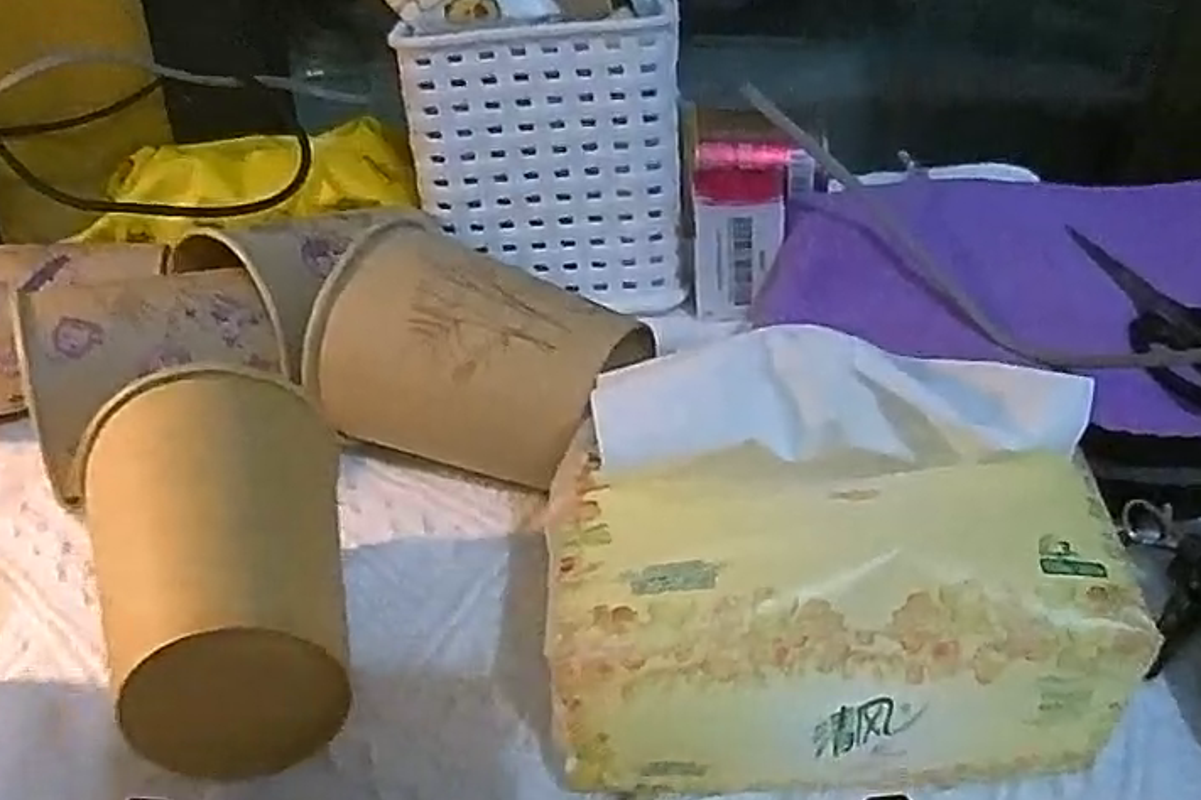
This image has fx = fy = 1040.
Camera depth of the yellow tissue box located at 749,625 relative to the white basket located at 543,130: closer.
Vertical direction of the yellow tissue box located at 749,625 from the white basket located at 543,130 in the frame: down
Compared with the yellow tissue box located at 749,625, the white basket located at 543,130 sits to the left in the photo.
